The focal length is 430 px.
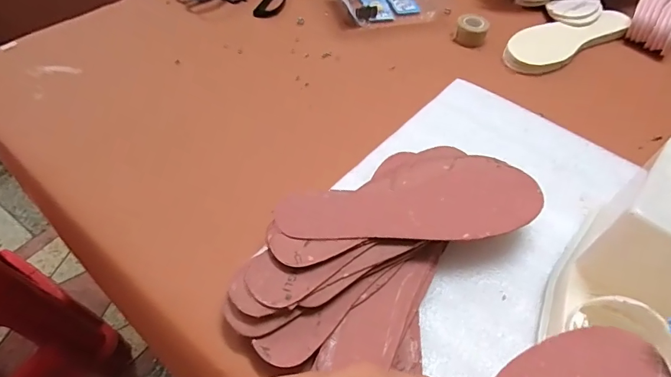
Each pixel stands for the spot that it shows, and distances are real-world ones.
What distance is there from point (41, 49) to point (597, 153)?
72.4 cm

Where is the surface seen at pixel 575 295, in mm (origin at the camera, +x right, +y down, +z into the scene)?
(187, 84, 335)

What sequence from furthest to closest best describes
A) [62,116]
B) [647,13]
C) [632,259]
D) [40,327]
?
[40,327]
[647,13]
[62,116]
[632,259]

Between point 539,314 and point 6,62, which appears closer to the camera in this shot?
point 539,314

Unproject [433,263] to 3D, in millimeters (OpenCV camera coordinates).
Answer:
(86, 66, 376)

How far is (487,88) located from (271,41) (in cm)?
30.8

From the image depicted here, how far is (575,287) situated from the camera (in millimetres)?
341

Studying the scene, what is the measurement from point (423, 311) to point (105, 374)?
1.019 meters

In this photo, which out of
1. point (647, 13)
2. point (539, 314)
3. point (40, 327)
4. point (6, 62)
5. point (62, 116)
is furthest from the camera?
point (40, 327)

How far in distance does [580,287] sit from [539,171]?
164 mm

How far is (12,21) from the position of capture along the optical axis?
118.8 cm

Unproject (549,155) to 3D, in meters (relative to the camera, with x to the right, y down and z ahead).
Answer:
(0.241, -0.037, 0.483)

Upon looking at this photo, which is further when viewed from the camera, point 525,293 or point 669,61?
point 669,61

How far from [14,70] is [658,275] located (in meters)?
0.709

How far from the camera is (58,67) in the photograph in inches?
21.65

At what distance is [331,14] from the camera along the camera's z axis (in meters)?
0.663

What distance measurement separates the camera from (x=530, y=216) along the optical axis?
1.246 ft

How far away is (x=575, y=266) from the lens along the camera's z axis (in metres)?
0.354

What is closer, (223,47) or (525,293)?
(525,293)

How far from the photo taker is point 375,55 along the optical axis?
60.1 centimetres

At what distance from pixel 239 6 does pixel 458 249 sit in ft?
1.680

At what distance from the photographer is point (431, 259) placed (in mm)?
376

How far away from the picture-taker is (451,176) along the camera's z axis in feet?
1.329
